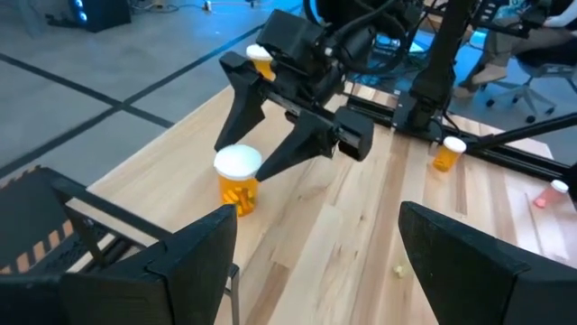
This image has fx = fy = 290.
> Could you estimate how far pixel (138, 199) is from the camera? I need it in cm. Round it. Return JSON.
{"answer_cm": 31}
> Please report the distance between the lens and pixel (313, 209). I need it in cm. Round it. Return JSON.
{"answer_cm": 53}
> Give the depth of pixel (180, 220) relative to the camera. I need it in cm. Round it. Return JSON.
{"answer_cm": 30}
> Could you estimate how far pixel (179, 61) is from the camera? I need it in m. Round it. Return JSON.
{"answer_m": 2.68}
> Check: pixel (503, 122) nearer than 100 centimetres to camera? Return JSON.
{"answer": false}
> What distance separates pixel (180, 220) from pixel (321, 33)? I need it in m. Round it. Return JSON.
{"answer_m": 0.22}
